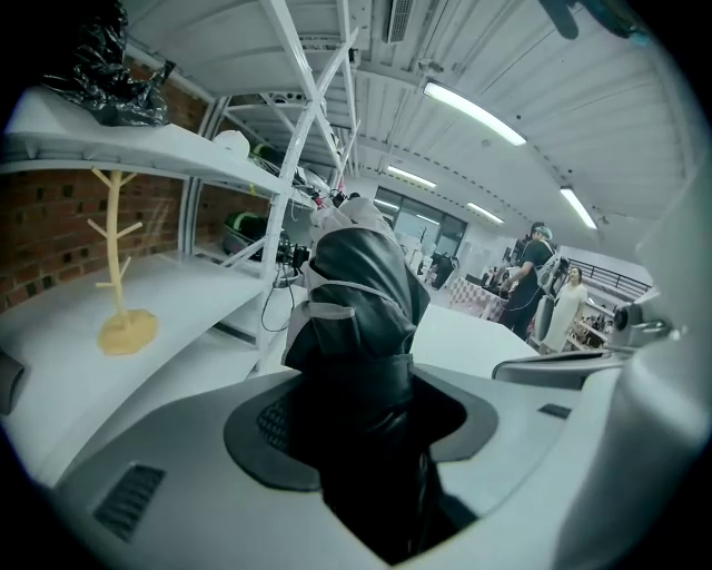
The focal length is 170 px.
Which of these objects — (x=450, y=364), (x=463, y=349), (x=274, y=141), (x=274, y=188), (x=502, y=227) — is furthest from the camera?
(x=502, y=227)

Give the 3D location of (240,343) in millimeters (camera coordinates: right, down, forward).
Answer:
(-698, 352, 840)

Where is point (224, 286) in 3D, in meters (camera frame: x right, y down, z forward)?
(-0.528, 0.011, 0.553)

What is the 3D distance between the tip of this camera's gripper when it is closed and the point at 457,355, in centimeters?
29.8

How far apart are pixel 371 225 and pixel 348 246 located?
2.1 centimetres

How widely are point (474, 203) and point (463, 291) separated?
354.2 centimetres

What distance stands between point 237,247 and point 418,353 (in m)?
0.99

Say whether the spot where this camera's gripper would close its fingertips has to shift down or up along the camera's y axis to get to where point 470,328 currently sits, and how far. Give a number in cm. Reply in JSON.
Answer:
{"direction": "down", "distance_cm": 9.0}

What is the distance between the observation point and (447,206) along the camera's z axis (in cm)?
446.4

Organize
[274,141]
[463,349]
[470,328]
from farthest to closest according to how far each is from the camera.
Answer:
[274,141] > [470,328] > [463,349]

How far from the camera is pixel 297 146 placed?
1.823ft

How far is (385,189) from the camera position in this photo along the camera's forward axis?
14.984ft

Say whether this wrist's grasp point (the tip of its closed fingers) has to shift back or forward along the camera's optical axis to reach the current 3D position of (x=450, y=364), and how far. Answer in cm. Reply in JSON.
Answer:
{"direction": "forward", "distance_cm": 16.6}

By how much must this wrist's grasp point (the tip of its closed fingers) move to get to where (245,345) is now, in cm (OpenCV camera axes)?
(-67.5, 30.9, 73.1)

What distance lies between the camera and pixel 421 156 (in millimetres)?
3050

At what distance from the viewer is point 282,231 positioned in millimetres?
939

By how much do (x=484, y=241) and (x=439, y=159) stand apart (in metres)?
2.98

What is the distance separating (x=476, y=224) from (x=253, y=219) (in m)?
5.70

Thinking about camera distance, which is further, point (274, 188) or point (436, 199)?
point (436, 199)

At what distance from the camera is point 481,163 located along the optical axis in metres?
2.36

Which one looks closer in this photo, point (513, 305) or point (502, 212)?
point (513, 305)

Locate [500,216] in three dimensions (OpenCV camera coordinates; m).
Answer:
(4.009, -1.925, 3.801)

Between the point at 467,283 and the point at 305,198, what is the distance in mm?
2185

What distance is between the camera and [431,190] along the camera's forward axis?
14.369 feet

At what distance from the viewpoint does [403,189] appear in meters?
4.51

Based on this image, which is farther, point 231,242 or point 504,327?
point 231,242

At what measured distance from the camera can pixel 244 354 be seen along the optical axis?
0.79m
